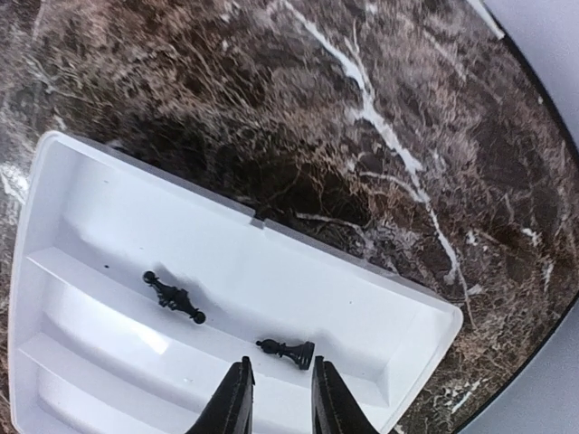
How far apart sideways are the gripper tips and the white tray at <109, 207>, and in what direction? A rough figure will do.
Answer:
Left by 4 in
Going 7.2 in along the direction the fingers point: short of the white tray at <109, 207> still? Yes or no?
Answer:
No
